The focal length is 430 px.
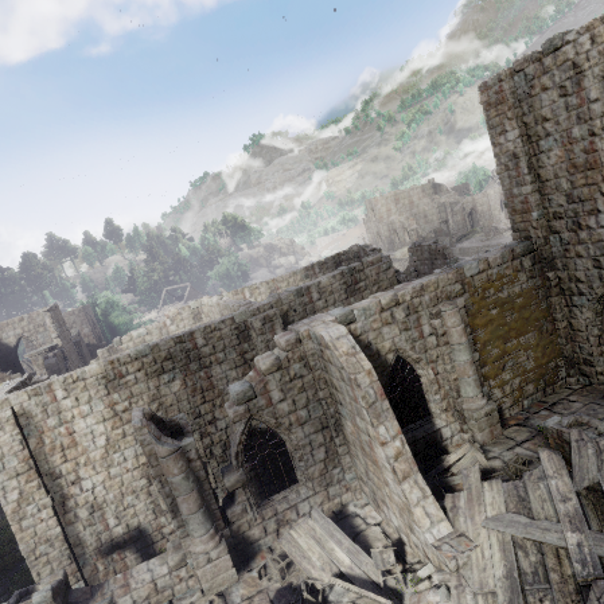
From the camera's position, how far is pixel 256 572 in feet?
38.2

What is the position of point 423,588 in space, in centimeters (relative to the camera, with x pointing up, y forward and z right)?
(-680, 1005, 284)

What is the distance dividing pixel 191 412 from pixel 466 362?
1004 cm

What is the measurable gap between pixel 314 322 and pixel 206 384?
5368mm

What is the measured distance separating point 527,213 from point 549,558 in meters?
11.9

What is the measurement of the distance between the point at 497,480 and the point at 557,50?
42.4 feet

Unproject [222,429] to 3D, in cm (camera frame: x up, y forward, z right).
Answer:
(-499, 1641, -310)

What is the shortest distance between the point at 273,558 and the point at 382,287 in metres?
11.1

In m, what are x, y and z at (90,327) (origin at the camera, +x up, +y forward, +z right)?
(-2.64, 41.98, -21.01)

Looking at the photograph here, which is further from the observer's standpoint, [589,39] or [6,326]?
[6,326]

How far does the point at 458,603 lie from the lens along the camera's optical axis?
8961 millimetres

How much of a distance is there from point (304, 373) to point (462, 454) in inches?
233

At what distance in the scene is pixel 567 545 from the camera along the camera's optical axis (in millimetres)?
8673

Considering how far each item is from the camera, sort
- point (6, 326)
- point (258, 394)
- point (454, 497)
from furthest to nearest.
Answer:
point (6, 326)
point (258, 394)
point (454, 497)

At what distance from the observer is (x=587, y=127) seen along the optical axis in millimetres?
13746

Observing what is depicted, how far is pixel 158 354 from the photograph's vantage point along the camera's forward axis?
609 inches

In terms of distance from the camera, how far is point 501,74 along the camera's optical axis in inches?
606

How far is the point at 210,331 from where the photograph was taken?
1615 centimetres

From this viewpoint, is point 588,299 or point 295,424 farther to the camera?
point 588,299

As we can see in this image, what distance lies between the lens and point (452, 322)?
48.1 feet

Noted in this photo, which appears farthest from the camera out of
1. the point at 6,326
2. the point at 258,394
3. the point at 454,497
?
the point at 6,326

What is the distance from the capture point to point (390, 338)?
568 inches

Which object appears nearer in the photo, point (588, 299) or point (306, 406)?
point (306, 406)
